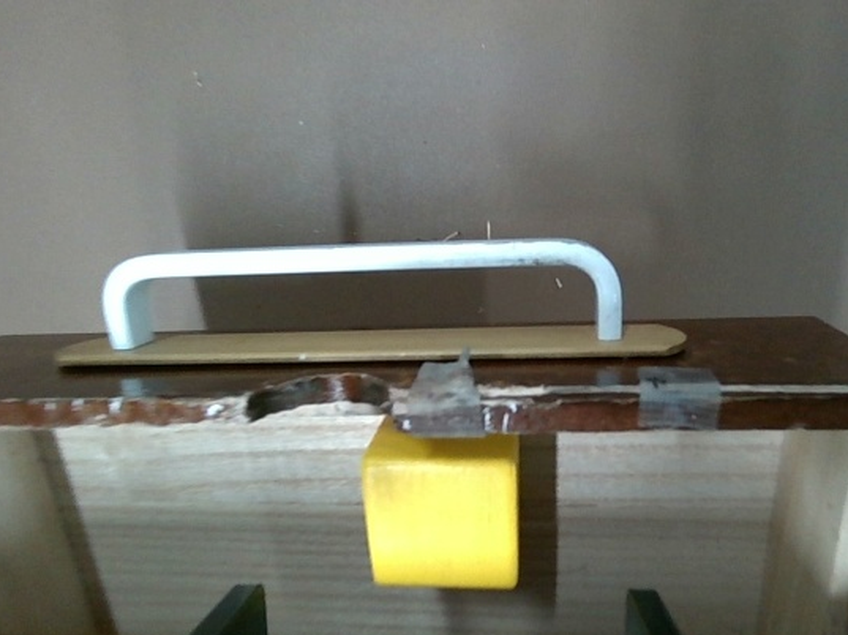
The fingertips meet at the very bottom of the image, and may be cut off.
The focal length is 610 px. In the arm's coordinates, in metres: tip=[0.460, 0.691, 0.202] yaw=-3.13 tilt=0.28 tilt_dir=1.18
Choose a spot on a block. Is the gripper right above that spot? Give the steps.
Block: pixel (442, 511)
Where the gripper would land: (468, 531)
Offset right in the picture ≈ -0.008 m
Offset up in the picture ≈ 0.007 m
Picture right, in the arm's axes = (cos(yaw), sin(yaw)) = (cos(-3.13), sin(-3.13)) = (-1.000, -0.012)
Picture up, in the arm's axes = (-sin(yaw), cos(yaw)) = (0.012, -1.000)
Move = offset right × picture right + offset up × picture up = -0.008 × (-1.000, -0.012) + 0.007 × (0.012, -1.000) = (0.008, -0.007) m
New position = tip + move = (0.460, 0.691) + (0.008, -0.007) = (0.468, 0.684) m
Distance to move = √(0.008² + (-0.007)²) = 0.011 m
Lined up (within 0.02 m)? 0.011 < 0.02, so yes
